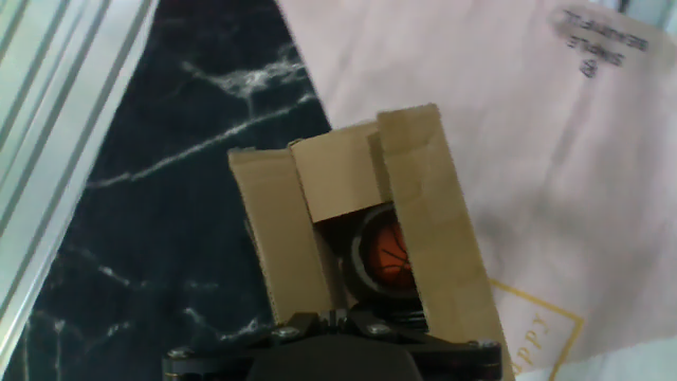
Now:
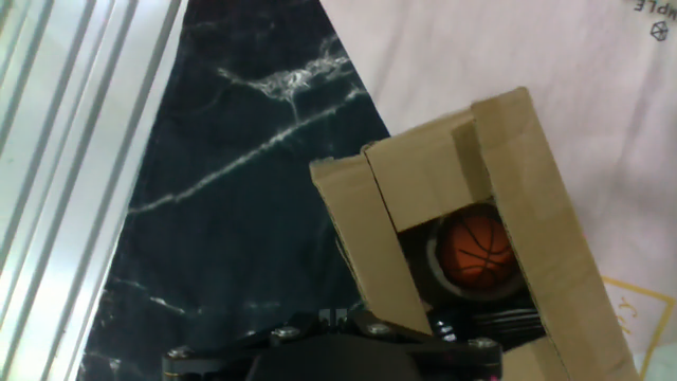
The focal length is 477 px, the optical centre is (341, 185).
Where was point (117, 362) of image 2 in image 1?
[62, 324]
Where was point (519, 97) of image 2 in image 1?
[428, 112]
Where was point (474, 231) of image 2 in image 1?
[397, 232]
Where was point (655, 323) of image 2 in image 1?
[562, 336]
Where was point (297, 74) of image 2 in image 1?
[256, 74]
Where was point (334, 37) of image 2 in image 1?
[292, 44]
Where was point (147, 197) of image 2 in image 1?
[105, 173]
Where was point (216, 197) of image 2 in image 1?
[169, 180]
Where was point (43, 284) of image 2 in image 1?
[1, 245]
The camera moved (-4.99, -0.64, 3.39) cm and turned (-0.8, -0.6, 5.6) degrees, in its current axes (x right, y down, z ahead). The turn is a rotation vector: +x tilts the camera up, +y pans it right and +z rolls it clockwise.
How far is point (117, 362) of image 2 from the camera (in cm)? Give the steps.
Match in image 1: (62, 324)
Lens distortion: small
Without the rotation = (62, 324) rotated by (0.8, 0.6, -5.6) degrees = (84, 342)
Parallax in x = 84 - 117 = -33 px
Pixels from centre = 84 - 341 = -257 px
Depth = (focal length × move right - pixels from centre × move ahead) / parallax = (477 × (-4.99) - (-257) × 3.39) / (-33) = (-2380.23 - (-871.23)) / (-33) = -1509 / (-33) = 45.7 cm
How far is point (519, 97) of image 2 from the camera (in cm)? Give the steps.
Match in image 1: (428, 112)
Lens distortion: small
Without the rotation = (428, 112) rotated by (0.8, 0.6, -5.6) degrees = (425, 97)
Parallax in x = 425 - 519 = -94 px
Pixels from centre = 425 - 341 = 84 px
Depth = (focal length × move right - pixels from centre × move ahead) / parallax = (477 × (-4.99) - 84 × 3.39) / (-94) = (-2380.23 - 284.76) / (-94) = -2664.99 / (-94) = 28.4 cm
